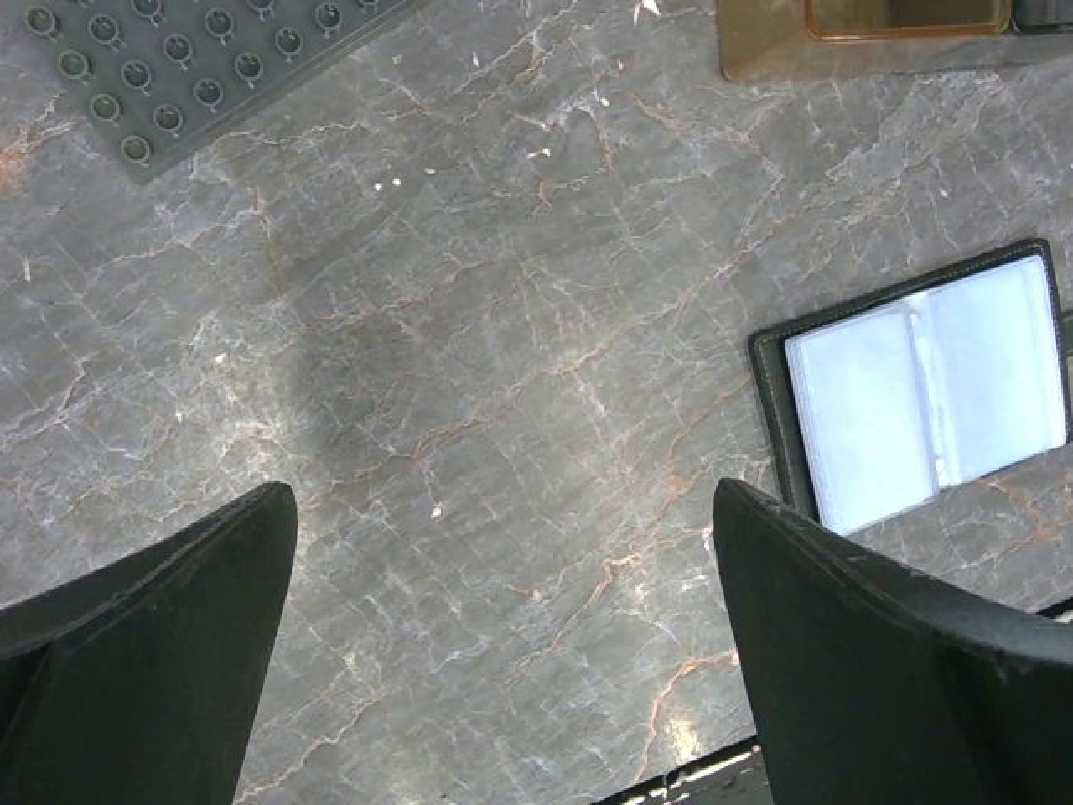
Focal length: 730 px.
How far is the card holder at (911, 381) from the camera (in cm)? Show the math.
Actual span: about 10.0 cm
Edges: (940, 271), (1007, 464)
Span in the image = sqrt((1007 - 940)^2 + (464 - 271)^2) = 204 px
Distance from the camera = focal length * actual span / span in the image = 730 * 10.0 / 204 = 35.8 cm
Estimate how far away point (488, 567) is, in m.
0.310
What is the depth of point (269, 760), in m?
0.302
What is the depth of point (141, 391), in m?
0.271
